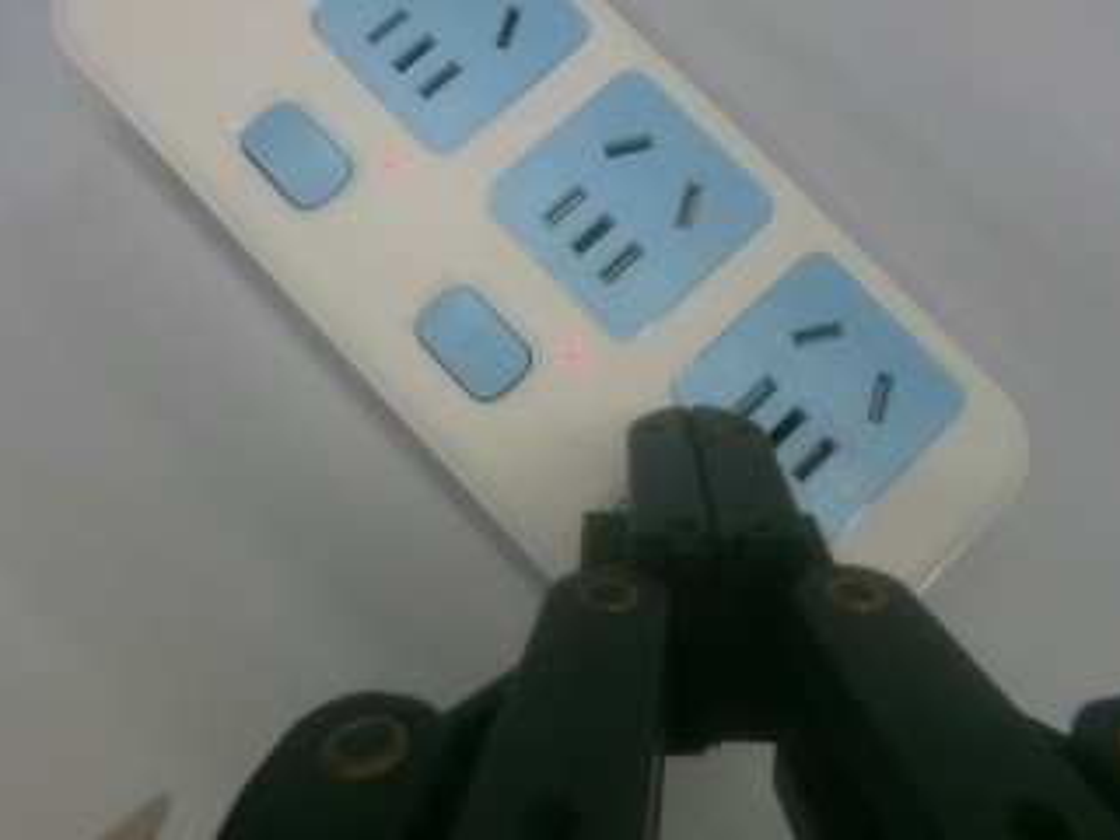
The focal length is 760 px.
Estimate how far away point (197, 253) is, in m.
0.147
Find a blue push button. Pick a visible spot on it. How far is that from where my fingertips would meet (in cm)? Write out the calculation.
Where the fingertips would meet: pixel (681, 464), depth ≈ 11.2 cm
Blue push button: pixel (474, 344), depth ≈ 11.8 cm
Forward = object depth − fingertip depth = 11.8 − 11.2 = 0.6 cm
Right of the fingertips ≈ -3.2 cm
Down from the fingertips ≈ -1.8 cm
Straight-line distance = √(forward² + right² + down²) = √(0.6² + (-3.2)² + (-1.8)²) = 3.7 cm
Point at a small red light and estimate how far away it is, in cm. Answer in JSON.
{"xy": [572, 355], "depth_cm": 11.8}
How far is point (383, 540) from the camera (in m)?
0.142
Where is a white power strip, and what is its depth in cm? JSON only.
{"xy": [407, 264], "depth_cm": 11.9}
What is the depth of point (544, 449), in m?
0.116
